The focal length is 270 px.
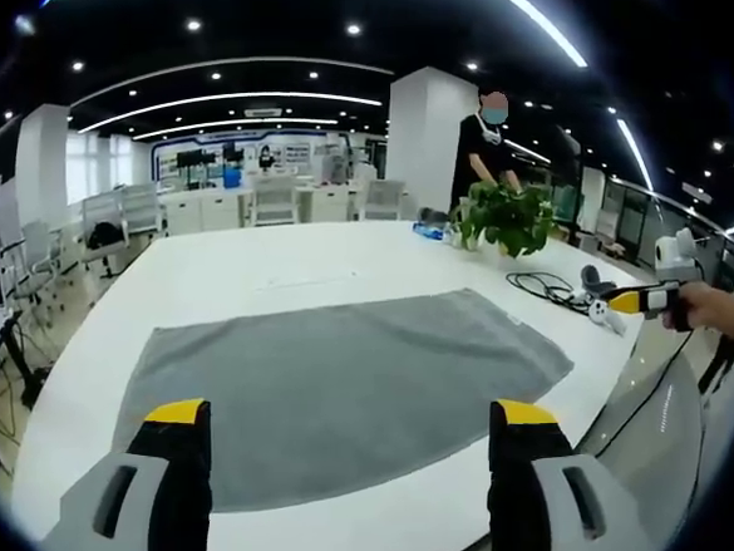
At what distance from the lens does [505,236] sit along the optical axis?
754 mm

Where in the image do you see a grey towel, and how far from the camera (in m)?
[345,387], 0.329 m

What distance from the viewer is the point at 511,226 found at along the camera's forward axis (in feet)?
2.44

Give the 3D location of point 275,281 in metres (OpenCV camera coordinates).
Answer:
(-0.215, 0.014, 0.602)

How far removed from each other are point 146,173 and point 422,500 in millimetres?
7417

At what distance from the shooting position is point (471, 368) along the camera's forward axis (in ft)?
1.23

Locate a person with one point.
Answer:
(483,142)

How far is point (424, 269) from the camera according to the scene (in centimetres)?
75.4

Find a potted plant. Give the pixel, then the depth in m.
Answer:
(508,217), 0.747 m

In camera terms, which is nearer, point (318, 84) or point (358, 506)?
point (358, 506)

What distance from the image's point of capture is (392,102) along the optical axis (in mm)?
3768

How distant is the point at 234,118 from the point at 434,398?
272.94 inches

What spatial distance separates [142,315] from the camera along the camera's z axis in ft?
1.31

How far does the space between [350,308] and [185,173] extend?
6.20 meters

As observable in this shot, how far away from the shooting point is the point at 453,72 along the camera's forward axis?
292.1 cm

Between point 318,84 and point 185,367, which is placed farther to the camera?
point 318,84

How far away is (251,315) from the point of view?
0.46m

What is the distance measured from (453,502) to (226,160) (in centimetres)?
628.3

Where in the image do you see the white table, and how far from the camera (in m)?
(282,256), 0.763 m

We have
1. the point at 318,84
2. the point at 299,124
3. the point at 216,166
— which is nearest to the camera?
the point at 318,84

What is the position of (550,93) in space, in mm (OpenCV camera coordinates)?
(2844, -2846, 2640)
